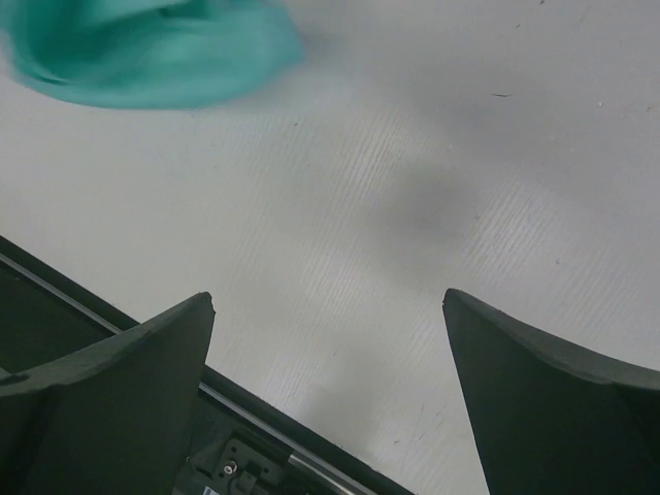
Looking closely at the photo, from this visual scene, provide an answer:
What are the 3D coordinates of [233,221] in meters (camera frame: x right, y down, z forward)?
(-0.090, -0.029, 0.370)

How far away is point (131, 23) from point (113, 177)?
5.65 inches

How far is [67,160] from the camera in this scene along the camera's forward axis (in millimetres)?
405

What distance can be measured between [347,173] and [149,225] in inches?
8.13

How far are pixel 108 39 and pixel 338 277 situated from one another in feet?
0.89

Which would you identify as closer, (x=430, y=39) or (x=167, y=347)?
(x=167, y=347)

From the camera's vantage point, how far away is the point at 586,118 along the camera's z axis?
0.923ft

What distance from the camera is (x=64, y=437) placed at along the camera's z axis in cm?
6.6

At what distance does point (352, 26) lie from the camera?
308 millimetres

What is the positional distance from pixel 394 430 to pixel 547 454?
322 mm

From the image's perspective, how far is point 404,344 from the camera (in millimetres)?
354

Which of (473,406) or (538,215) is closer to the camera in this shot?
(473,406)

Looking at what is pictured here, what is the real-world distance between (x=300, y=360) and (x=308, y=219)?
137mm

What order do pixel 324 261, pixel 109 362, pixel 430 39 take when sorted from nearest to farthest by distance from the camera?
pixel 109 362 → pixel 430 39 → pixel 324 261

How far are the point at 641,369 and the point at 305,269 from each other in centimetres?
29.4

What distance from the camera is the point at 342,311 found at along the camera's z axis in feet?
1.19

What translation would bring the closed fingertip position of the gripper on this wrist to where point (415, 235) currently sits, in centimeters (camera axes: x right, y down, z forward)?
(7.0, -3.2, 18.1)

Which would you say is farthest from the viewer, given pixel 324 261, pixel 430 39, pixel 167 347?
pixel 324 261

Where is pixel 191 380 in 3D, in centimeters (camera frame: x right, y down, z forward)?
(-4.4, 4.0, 12.5)

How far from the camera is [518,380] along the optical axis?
92 millimetres

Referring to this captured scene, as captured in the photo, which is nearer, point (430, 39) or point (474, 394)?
point (474, 394)

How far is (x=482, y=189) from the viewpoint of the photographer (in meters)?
0.31

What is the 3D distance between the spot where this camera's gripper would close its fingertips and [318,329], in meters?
0.23

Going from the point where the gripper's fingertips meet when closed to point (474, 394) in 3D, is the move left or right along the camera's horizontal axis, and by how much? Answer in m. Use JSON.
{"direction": "right", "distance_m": 0.044}

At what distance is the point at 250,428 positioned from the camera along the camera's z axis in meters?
0.42

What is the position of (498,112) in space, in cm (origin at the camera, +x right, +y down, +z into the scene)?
(12.3, -10.3, 29.5)

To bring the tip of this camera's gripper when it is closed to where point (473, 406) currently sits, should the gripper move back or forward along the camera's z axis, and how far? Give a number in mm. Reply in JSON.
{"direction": "back", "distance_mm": 29}
